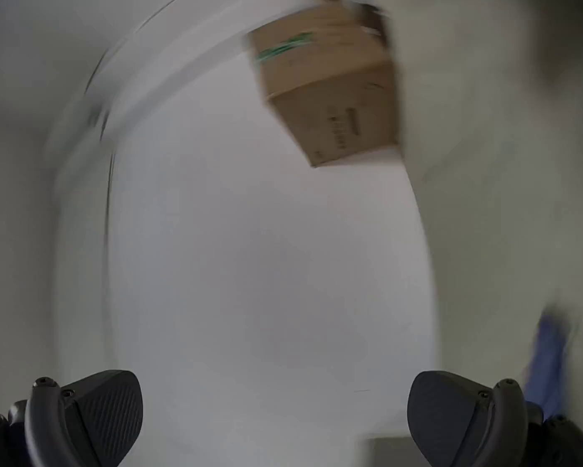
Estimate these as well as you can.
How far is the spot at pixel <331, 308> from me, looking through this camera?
From the lens, the spot at pixel <331, 308> is about 117 cm away.
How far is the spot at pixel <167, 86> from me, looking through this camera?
From the lens, the spot at pixel <167, 86> is about 213 cm away.
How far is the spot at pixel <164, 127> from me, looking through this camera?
From the lens, the spot at pixel <164, 127> is about 197 cm away.
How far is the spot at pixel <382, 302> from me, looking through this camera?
From the lens, the spot at pixel <382, 302> is about 109 cm away.
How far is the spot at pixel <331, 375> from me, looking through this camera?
From the lens, the spot at pixel <331, 375> is about 109 cm away.
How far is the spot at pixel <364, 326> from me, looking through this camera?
From the lens, the spot at pixel <364, 326> is about 110 cm away.
